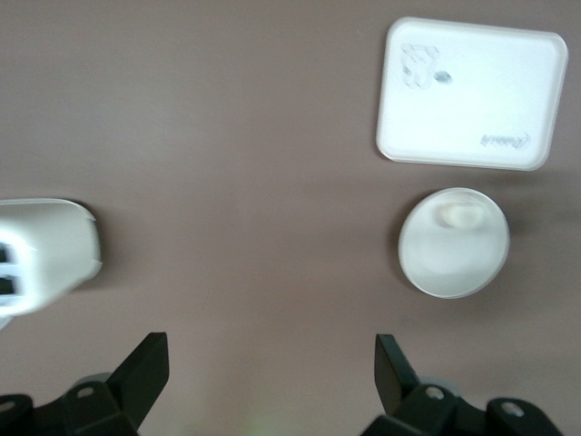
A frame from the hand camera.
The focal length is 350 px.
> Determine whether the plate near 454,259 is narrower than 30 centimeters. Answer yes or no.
Yes.
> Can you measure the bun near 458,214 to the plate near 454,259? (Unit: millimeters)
84
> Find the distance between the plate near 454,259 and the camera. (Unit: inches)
25.3
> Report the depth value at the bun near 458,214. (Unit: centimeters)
62.4
